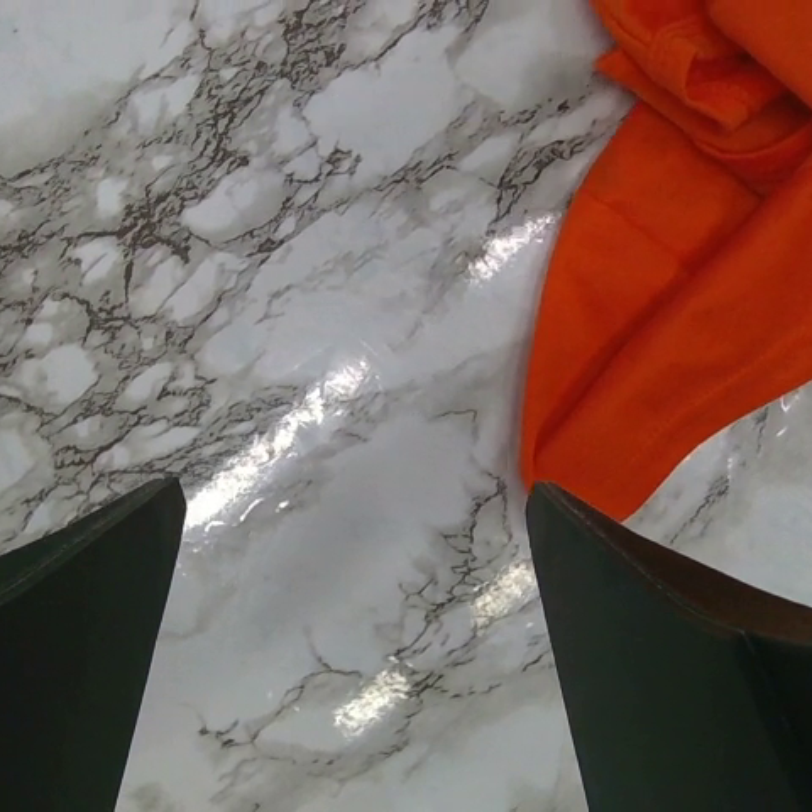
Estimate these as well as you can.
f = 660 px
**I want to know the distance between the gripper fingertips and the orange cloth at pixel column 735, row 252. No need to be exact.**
The gap is 0.16 meters.

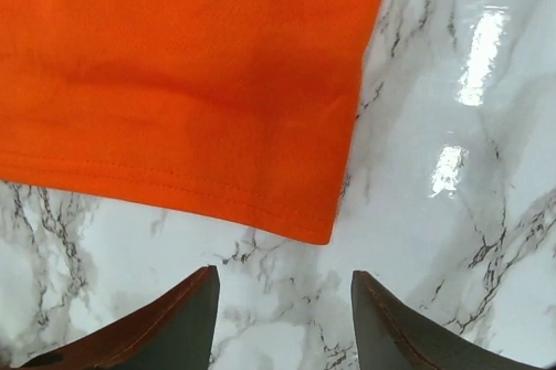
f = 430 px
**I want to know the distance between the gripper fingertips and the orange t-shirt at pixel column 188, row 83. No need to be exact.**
The gap is 0.09 meters.

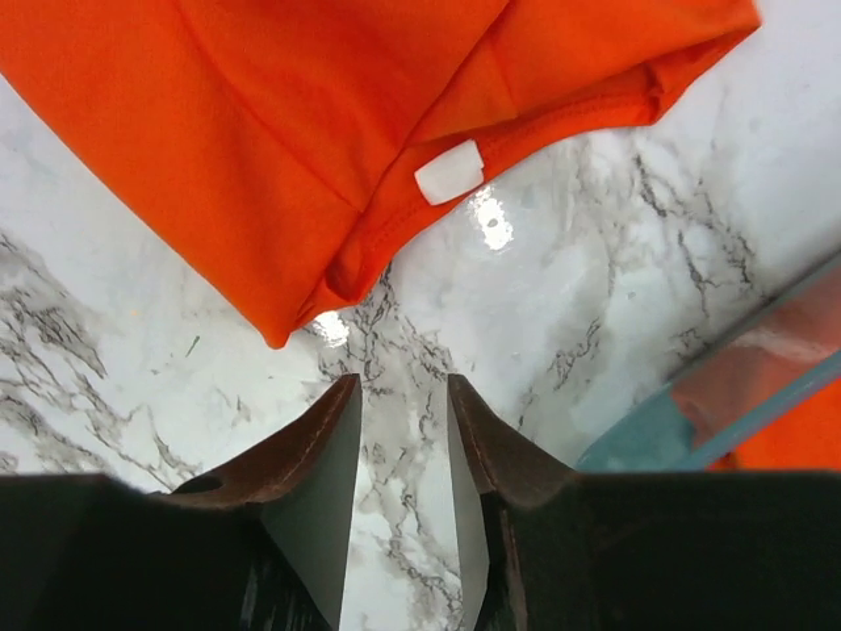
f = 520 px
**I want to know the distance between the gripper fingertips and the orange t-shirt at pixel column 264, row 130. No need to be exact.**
The gap is 0.11 meters.

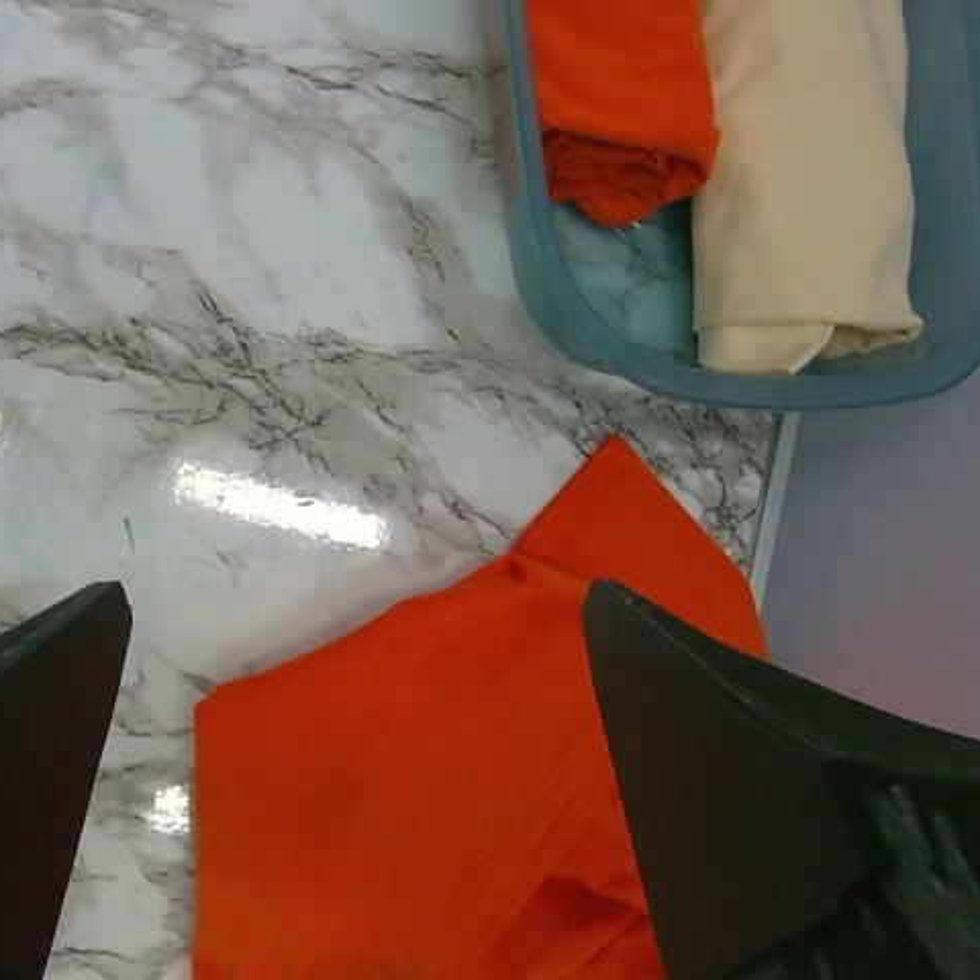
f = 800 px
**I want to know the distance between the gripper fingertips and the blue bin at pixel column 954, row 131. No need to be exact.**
The gap is 0.41 meters.

